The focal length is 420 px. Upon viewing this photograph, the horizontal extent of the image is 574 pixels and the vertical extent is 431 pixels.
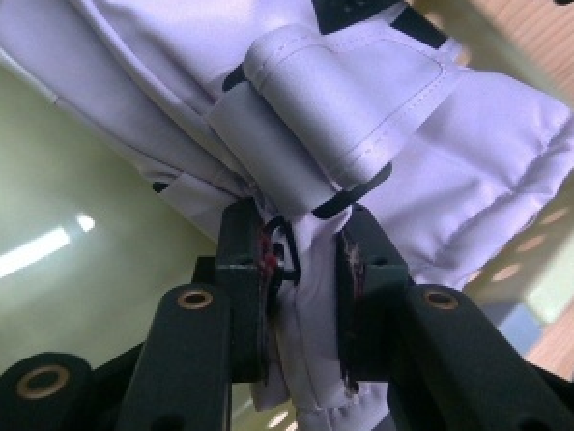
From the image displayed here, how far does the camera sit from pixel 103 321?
158 mm

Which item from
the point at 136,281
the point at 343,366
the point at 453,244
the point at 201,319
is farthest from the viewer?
the point at 136,281

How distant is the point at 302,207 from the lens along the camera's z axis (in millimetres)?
87

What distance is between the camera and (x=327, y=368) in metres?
0.089

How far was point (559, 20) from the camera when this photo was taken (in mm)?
290

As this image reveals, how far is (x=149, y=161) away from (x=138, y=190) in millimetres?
76

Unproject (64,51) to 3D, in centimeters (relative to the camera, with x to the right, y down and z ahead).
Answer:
(-5.3, -4.0, 9.7)

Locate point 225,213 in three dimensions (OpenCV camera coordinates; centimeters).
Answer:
(-1.4, 0.0, 9.7)

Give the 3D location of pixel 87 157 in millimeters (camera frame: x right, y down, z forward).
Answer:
(-86, -25, 175)

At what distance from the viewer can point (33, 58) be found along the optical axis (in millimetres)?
96

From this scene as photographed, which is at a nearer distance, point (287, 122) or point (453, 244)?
point (287, 122)

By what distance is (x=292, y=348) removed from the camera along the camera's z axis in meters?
0.091

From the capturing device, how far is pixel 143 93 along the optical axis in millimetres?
100

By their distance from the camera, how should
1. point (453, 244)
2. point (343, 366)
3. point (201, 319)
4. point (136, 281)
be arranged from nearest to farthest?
point (201, 319), point (343, 366), point (453, 244), point (136, 281)

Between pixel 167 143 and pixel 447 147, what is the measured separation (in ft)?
0.244

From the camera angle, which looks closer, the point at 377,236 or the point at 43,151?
the point at 377,236

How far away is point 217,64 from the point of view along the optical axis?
93mm

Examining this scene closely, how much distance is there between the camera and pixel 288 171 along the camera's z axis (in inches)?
3.38

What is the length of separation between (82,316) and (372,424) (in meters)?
0.117

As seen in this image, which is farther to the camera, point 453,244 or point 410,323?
point 453,244

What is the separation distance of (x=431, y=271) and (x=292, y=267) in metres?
0.036
